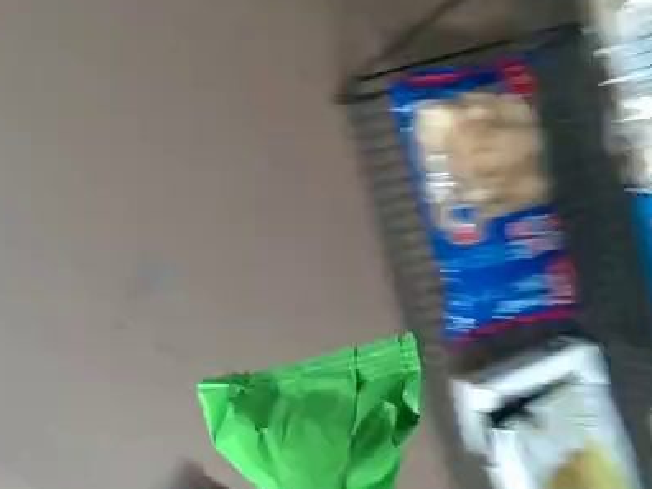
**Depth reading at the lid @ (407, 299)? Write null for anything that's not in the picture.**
null

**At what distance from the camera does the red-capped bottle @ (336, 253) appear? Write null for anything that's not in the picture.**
null

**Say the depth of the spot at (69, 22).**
0.460m.

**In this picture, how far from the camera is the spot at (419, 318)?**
0.483m.

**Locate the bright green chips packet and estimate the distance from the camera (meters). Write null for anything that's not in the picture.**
(316, 432), 0.143m

